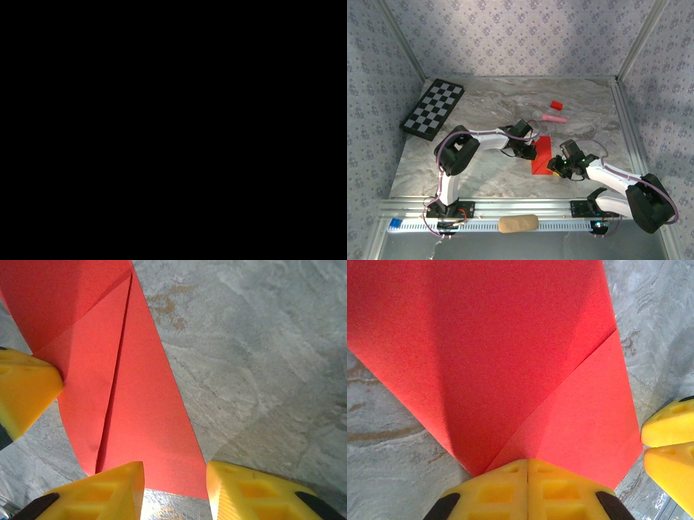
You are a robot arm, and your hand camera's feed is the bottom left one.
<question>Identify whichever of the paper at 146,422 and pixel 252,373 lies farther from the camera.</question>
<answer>It would be the paper at 146,422.</answer>
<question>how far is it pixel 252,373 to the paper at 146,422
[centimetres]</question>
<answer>They're about 5.6 cm apart.</answer>
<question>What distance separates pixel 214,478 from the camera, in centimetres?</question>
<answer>Roughly 8.1 cm.</answer>
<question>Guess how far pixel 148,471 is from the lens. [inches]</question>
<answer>Roughly 4.6 in from the viewpoint.</answer>
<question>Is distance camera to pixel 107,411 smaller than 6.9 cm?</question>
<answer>no</answer>
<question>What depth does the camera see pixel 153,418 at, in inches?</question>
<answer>Around 3.9 in.</answer>
